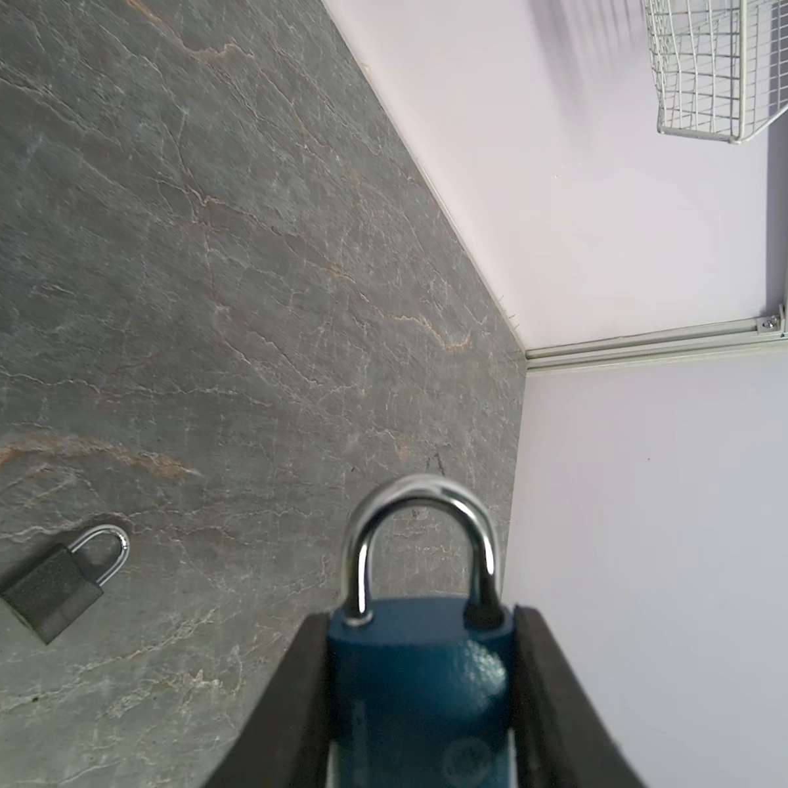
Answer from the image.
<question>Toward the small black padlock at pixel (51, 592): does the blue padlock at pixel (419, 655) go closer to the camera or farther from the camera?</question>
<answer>farther</answer>
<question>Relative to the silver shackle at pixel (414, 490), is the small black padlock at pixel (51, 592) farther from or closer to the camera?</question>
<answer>farther</answer>
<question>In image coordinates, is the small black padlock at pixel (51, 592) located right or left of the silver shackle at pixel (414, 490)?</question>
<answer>left</answer>
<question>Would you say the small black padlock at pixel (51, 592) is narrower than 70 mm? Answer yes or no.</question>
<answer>Yes.</answer>
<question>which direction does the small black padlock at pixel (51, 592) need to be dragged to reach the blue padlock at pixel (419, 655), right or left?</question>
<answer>right</answer>
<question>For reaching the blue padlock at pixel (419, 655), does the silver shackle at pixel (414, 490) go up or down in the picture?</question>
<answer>down</answer>
